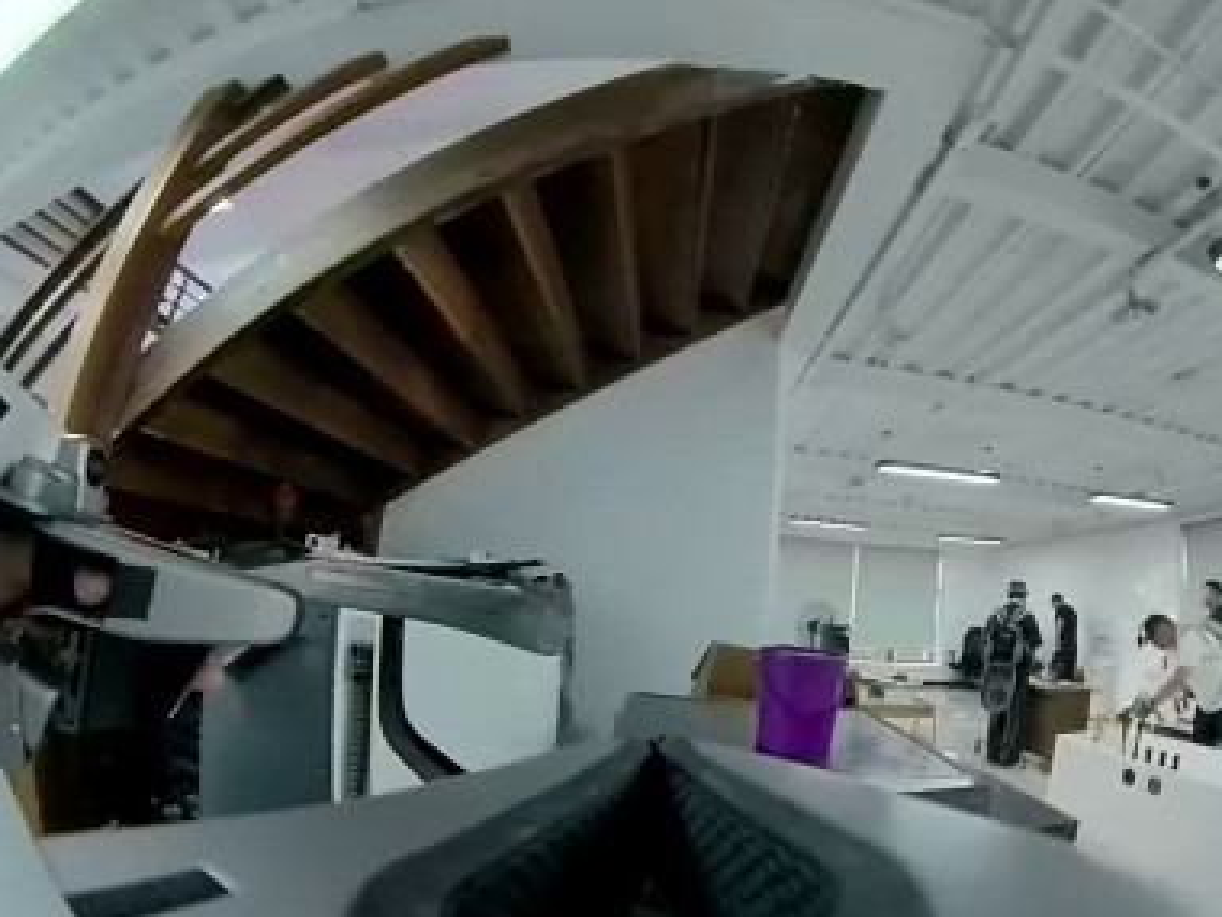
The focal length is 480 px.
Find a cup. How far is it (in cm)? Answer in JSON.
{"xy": [799, 699], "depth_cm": 78.5}
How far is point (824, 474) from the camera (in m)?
4.69
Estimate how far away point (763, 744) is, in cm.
81.2
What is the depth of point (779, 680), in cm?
80.6
